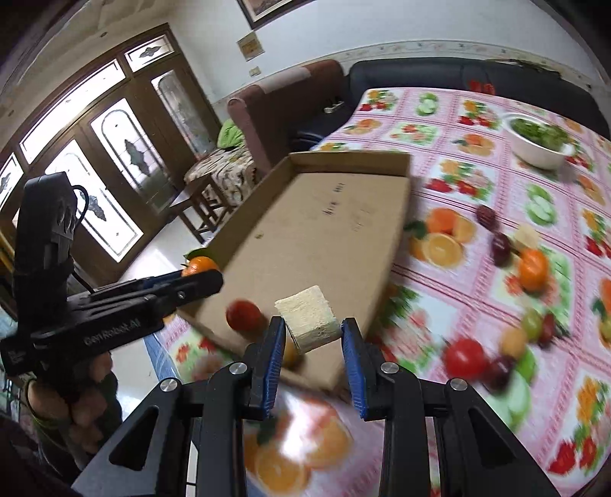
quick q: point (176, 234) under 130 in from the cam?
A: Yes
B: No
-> A: Yes
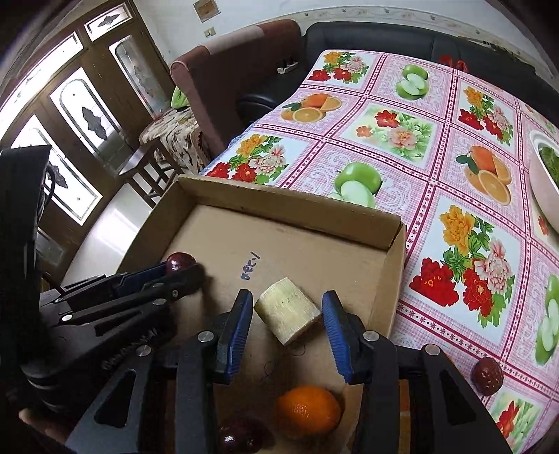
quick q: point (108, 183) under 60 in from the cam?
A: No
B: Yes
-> A: No
